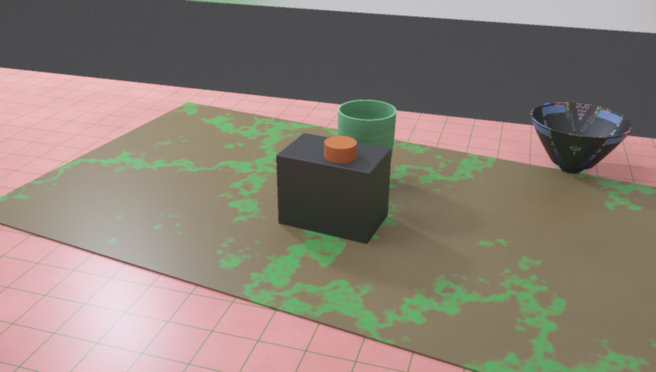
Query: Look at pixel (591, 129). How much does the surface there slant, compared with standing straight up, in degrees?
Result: 31 deg
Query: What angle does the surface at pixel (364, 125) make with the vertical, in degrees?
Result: 0 deg
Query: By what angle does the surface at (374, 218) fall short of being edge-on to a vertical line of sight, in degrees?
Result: 0 deg
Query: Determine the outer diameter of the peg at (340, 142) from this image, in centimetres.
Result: 2.7 centimetres
